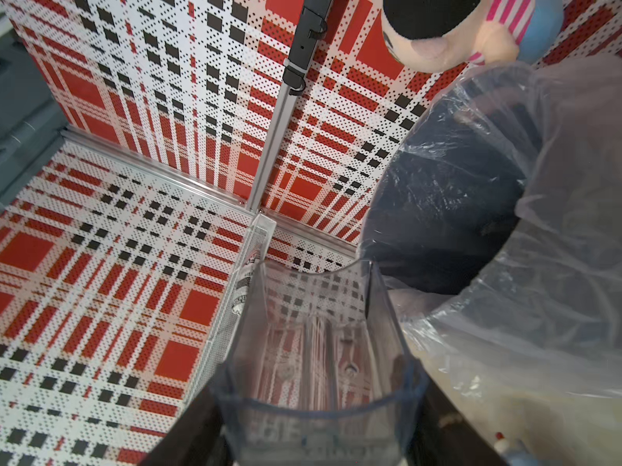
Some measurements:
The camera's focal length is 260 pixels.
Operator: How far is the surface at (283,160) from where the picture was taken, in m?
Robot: The surface at (283,160) sits about 0.615 m away.
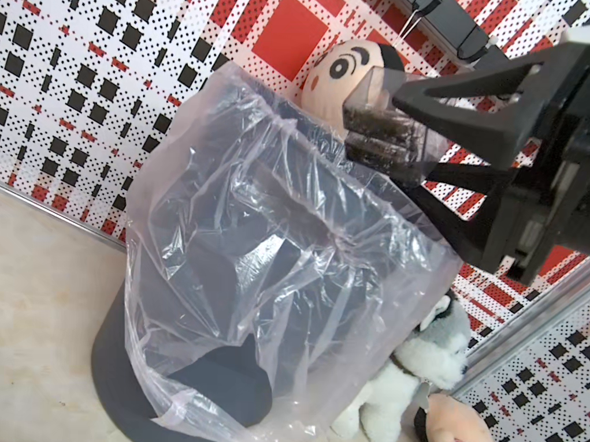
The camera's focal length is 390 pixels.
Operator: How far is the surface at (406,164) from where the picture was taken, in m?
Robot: The surface at (406,164) sits about 0.292 m away.
